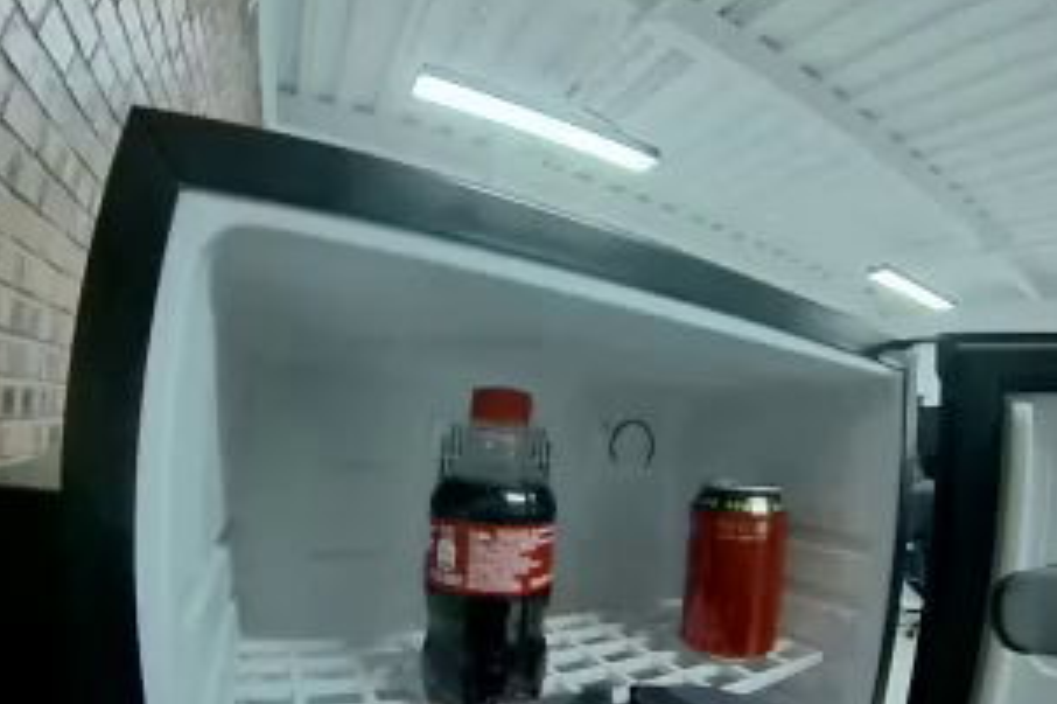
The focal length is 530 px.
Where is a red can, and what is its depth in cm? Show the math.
Location: (733, 572)
Opposite edges: (689, 568), (787, 575)
Span in the image = √((787 − 689)² + (575 − 568)²) = 98 px
Physical span ≈ 6.4 cm
Depth = focal length × physical span ÷ span in the image = 530 × 6.4 ÷ 98 = 34.6 cm
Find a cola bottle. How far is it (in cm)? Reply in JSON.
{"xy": [488, 548], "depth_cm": 22.2}
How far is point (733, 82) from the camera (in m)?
2.018
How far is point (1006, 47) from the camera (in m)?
1.508
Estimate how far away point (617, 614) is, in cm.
40.8
